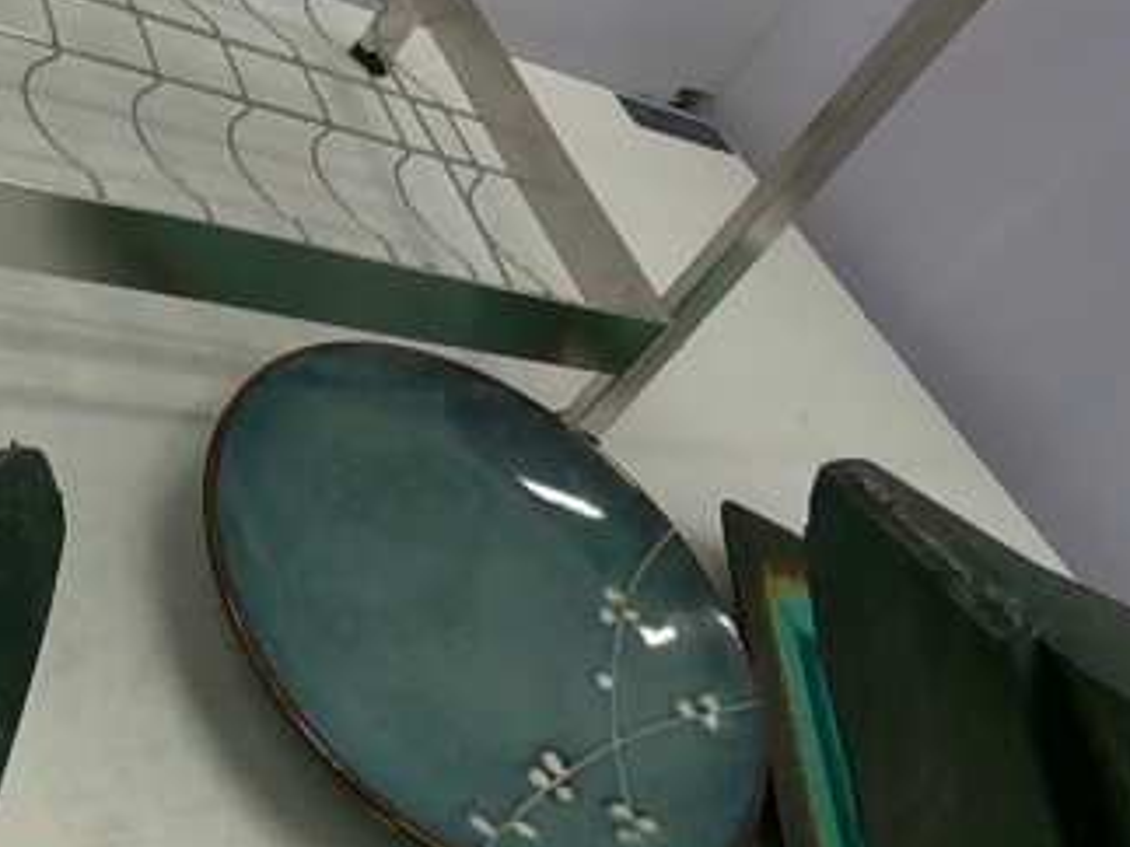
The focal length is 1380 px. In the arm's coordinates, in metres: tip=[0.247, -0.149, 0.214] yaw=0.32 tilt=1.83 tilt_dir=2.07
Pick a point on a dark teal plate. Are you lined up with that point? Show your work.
Dark teal plate: at (474, 614)
Going straight down, the gripper lands: below the picture
Error right in the picture ~ 0.129 m
Error up in the picture ~ 0.213 m
Picture right, in the arm's axes = (cos(yaw), sin(yaw)) = (cos(0.32), sin(0.32)) = (0.949, 0.315)
Picture up, in the arm's axes = (-sin(yaw), cos(yaw)) = (-0.315, 0.949)
Move = error right * picture right + error up * picture up = 0.129 * (0.949, 0.315) + 0.213 * (-0.315, 0.949) = (0.055, 0.243) m
Target = tip + move = (0.247, -0.149) + (0.055, 0.243) = (0.302, 0.094) m
Length of the move = sqrt(0.055**2 + 0.243**2) = 0.249 m
Lined up (within 0.02 m)? 0.249 >= 0.02, so no
